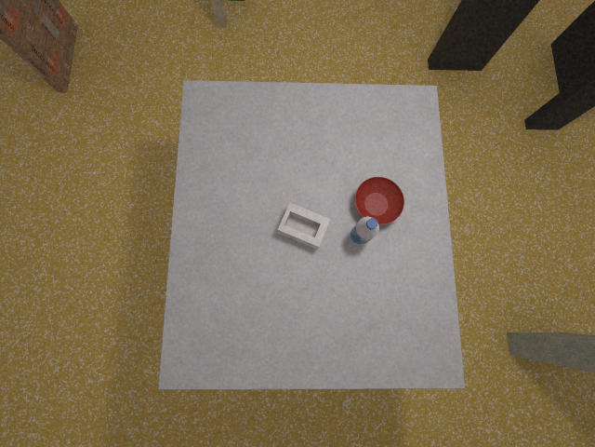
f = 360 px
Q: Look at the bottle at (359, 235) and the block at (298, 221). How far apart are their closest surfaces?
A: approximately 7.6 cm
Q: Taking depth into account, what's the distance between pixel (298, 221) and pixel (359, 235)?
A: approximately 21.1 cm
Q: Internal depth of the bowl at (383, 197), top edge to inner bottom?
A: approximately 4.4 cm
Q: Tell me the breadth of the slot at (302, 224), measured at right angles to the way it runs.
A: approximately 4.8 cm
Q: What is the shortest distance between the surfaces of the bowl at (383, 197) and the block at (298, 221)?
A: approximately 9.1 cm
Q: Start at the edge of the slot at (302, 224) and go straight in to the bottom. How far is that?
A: approximately 4.4 cm
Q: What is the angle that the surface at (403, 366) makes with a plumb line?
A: approximately 90°
